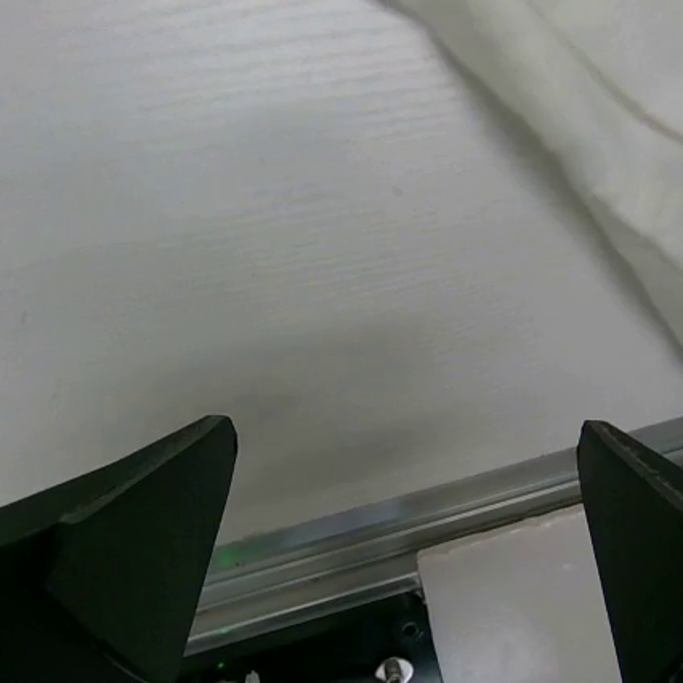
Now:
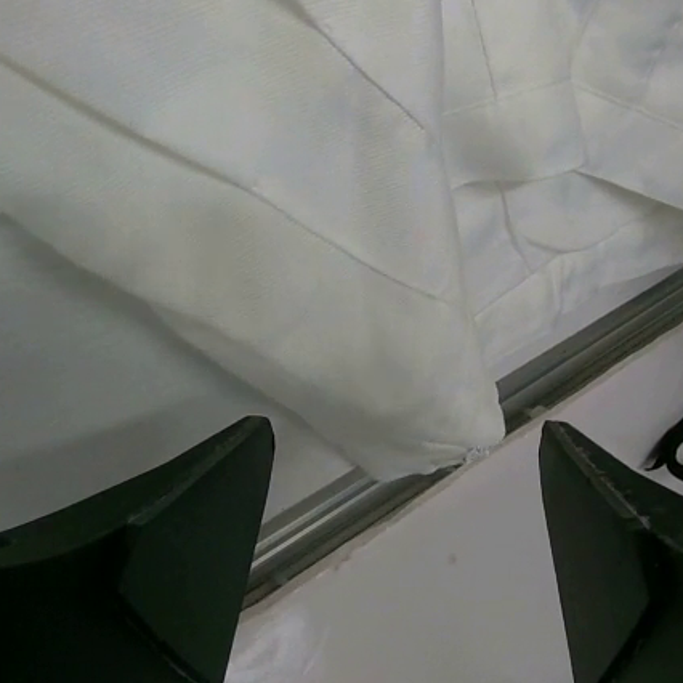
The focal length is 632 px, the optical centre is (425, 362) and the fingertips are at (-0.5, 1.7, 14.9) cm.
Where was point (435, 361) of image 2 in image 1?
out of view
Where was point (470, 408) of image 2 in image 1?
out of view
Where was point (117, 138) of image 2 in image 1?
[626, 111]
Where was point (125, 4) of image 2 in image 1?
[651, 28]
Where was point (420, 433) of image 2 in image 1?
out of view
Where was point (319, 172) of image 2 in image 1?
out of view
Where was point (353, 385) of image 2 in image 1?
out of view
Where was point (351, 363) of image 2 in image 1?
out of view
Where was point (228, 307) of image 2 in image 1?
[670, 232]
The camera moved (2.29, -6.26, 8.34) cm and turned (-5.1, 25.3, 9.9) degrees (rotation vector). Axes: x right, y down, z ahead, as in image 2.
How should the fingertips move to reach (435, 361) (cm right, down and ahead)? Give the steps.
Same point in image 1: out of view, so can't triangulate
Depth ≈ 19.3 cm
Right of the camera = (x - centre x) · depth / focal length = (435 - 425) · 19.3 / 632 = 0.3 cm
Down from the camera = (y - centre y) · depth / focal length = (361 - 362) · 19.3 / 632 = 0.0 cm
From the fingertips = (right, down, depth) - fingertips = (0.3, 0.0, 19.3) - (-0.5, 1.7, 14.9) = (0.8, -1.7, 4.4) cm
Would the fingertips close on that exact spot? no
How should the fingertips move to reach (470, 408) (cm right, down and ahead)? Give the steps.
Same point in image 1: out of view, so can't triangulate
Depth ≈ 20.7 cm
Right of the camera = (x - centre x) · depth / focal length = (470 - 425) · 20.7 / 632 = 1.5 cm
Down from the camera = (y - centre y) · depth / focal length = (408 - 362) · 20.7 / 632 = 1.5 cm
From the fingertips = (right, down, depth) - fingertips = (1.5, 1.5, 20.7) - (-0.5, 1.7, 14.9) = (2.0, -0.2, 5.8) cm
Would the fingertips close on that exact spot? no
